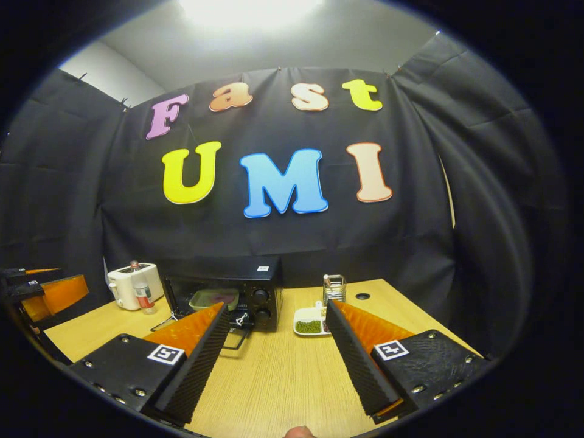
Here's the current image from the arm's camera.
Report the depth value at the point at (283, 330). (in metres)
0.456 metres from the camera.

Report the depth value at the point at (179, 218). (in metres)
0.794 metres from the camera.

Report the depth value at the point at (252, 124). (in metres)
0.777 metres from the camera.

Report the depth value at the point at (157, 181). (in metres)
0.792 metres from the camera.

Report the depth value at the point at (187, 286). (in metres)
0.505 metres from the camera.

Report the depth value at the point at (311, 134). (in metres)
0.770 metres from the camera.

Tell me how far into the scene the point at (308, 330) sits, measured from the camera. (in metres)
I'd say 0.438 metres.

